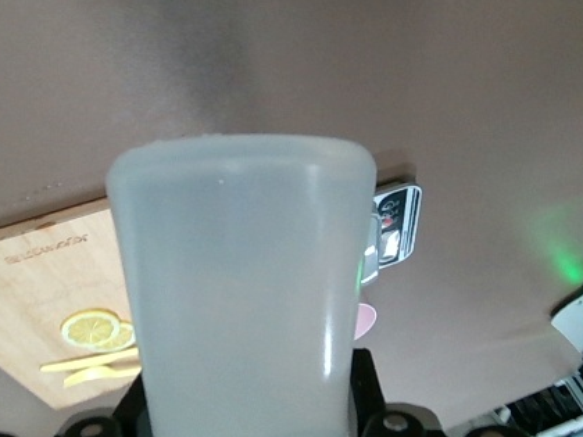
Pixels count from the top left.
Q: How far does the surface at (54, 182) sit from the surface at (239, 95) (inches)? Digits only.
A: 6.5
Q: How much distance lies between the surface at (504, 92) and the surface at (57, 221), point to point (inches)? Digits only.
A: 17.0
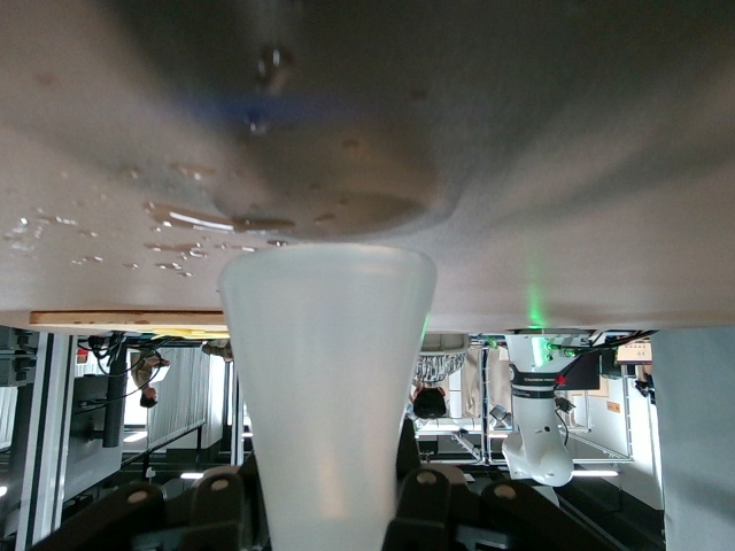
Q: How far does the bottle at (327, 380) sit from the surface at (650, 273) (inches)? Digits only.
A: 8.6
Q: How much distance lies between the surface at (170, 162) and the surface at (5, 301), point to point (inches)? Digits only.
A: 16.7
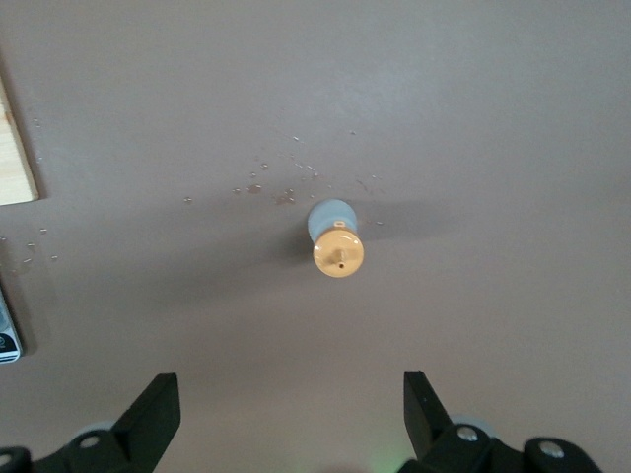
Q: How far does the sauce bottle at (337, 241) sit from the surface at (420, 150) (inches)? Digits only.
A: 8.7
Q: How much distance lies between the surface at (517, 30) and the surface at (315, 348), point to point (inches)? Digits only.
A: 21.1
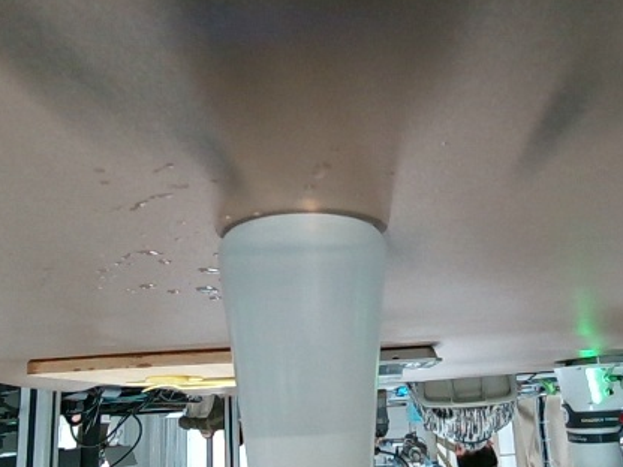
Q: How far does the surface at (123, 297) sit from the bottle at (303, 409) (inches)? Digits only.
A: 7.4
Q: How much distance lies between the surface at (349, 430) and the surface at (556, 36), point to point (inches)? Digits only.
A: 6.1
